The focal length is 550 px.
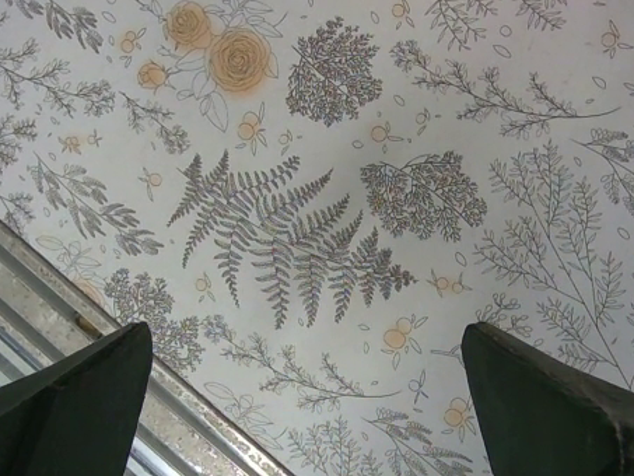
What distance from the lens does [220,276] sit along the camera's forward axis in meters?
0.344

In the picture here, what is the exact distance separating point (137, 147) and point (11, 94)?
0.325 ft

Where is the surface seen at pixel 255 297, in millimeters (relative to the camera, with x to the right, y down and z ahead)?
(-38, 37, 341)

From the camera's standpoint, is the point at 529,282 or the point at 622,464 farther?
the point at 529,282

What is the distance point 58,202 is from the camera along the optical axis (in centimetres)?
36.2

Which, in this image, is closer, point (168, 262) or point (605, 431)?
point (605, 431)

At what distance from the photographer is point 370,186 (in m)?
0.329

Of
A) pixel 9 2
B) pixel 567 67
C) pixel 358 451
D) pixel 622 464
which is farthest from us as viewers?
pixel 9 2

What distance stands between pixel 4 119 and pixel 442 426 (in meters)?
0.348

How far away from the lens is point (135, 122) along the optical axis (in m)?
0.353

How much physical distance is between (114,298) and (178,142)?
0.111m

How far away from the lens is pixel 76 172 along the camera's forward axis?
360mm

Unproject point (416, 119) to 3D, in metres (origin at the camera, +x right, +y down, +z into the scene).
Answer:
(0.058, -0.069, 0.324)

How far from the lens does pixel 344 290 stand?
0.332 metres

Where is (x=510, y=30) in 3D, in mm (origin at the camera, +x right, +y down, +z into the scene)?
(109, -118, 315)

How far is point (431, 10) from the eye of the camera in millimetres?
322

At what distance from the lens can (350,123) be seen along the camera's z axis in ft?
1.085

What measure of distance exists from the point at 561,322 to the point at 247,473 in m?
0.214

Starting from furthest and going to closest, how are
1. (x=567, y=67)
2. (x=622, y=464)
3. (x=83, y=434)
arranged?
(x=567, y=67) > (x=83, y=434) > (x=622, y=464)

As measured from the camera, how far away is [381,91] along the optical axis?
1.074 ft

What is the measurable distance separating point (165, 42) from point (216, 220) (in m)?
0.117

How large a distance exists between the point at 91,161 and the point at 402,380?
0.796 ft

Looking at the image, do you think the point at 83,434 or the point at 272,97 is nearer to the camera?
the point at 83,434
